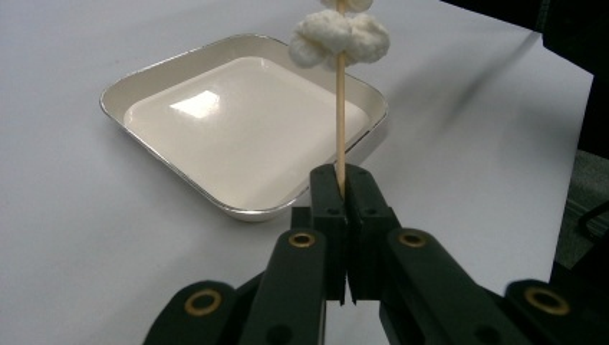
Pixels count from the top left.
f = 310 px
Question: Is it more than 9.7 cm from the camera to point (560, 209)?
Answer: yes

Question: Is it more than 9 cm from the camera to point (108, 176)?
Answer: yes

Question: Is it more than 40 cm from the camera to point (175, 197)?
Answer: no

